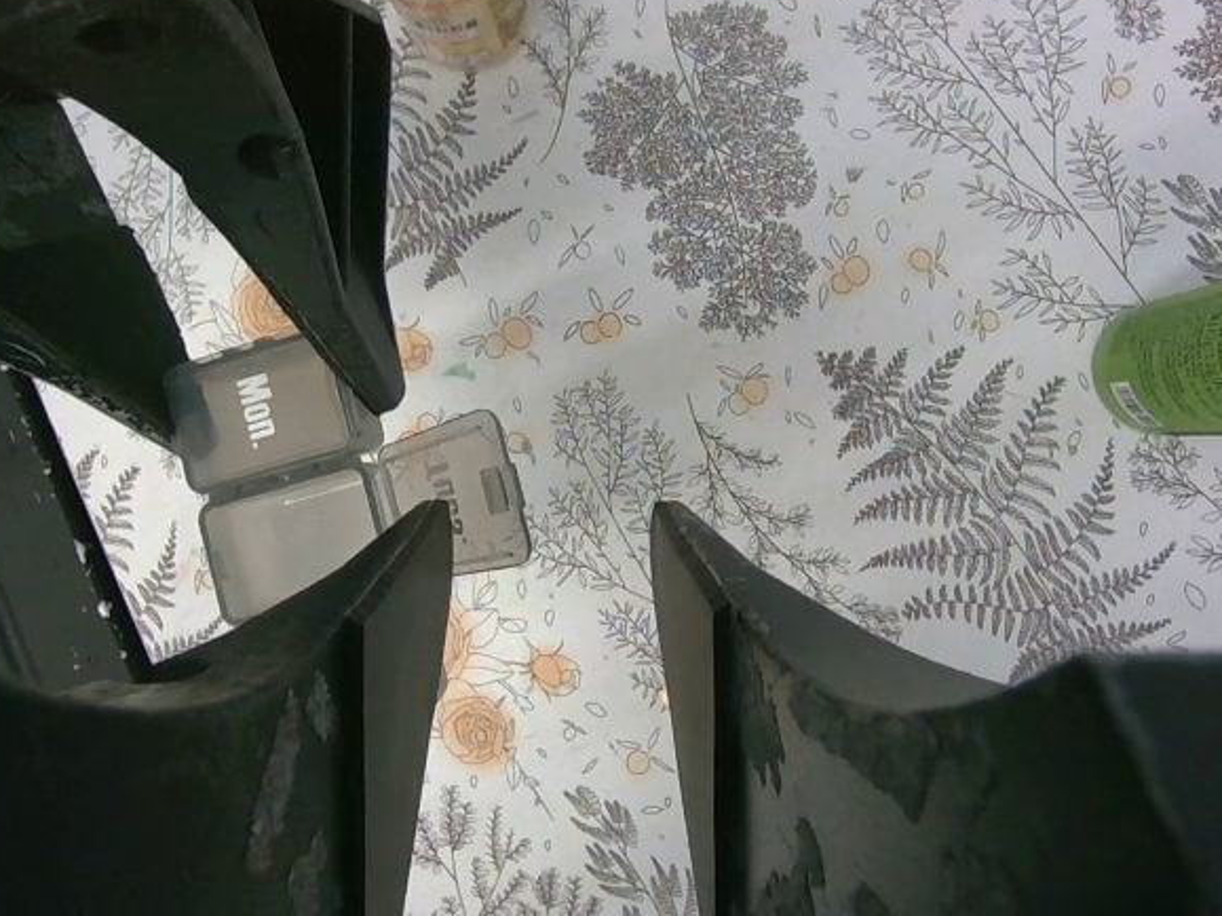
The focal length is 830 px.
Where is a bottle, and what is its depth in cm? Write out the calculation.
Location: (1159, 355)
Edges: (1156, 300), (1156, 431)
Span in pixels = 431 - 300 = 131 px
True span ≈ 4.5 cm
Distance = focal length * true span / span in pixels = 830 * 4.5 / 131 = 28.5 cm
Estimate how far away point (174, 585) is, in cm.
34.1
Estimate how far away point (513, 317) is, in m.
0.33
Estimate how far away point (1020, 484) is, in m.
0.31
